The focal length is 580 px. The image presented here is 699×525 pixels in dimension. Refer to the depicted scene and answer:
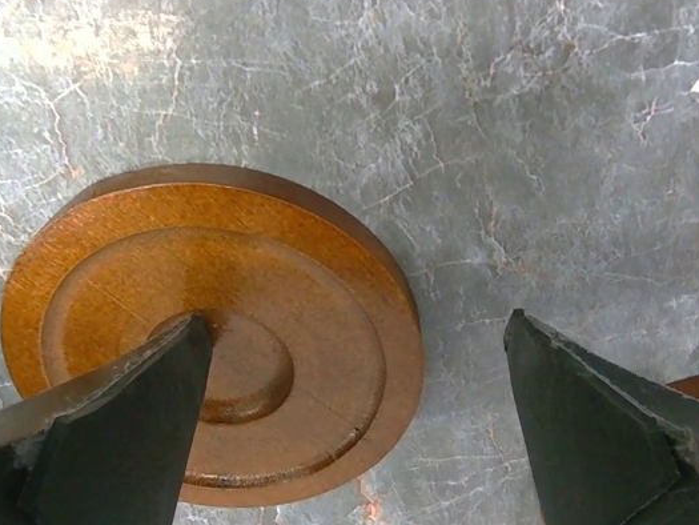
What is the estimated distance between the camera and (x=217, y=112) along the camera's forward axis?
0.417 ft

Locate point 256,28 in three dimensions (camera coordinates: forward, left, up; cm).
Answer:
(11.8, 1.9, 4.8)

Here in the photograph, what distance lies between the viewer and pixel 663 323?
0.511 ft

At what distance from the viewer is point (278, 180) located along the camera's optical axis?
134 millimetres

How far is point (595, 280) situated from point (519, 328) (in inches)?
1.22

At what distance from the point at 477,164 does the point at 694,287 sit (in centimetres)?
7.0

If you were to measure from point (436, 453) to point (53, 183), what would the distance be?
0.441 ft

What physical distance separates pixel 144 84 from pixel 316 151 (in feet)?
0.129

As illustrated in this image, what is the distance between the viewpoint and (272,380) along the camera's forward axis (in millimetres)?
160

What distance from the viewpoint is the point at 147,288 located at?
0.143 metres

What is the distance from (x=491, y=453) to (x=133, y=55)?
5.99 inches

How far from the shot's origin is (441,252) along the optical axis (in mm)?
145

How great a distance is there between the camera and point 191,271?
140 mm

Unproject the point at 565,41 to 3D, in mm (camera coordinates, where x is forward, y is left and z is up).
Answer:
(118, -45, 46)

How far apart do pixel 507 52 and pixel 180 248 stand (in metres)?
0.085

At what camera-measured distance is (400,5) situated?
11.5cm

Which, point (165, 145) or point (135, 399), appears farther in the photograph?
point (165, 145)

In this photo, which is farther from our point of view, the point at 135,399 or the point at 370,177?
the point at 370,177

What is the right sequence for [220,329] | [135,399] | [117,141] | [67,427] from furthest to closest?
[220,329], [117,141], [135,399], [67,427]

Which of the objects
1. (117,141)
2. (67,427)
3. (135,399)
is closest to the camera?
(67,427)

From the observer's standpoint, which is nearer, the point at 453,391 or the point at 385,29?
the point at 385,29

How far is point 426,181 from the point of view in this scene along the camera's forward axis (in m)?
0.135

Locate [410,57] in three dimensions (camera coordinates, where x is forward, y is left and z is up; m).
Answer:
(0.120, -0.013, 0.043)
